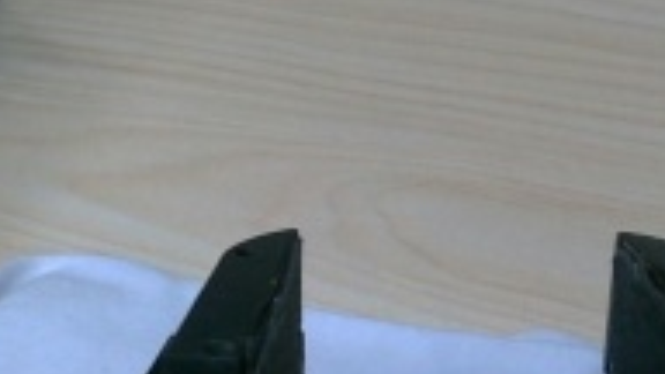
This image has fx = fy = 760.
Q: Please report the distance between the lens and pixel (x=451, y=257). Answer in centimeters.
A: 19.4
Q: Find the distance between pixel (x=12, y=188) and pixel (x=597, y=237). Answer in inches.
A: 6.5
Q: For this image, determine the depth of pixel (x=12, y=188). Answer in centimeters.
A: 22.2
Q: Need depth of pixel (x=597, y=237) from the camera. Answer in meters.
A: 0.195
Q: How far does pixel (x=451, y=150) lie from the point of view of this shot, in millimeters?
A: 221
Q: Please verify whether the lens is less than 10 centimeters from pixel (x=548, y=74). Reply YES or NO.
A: NO
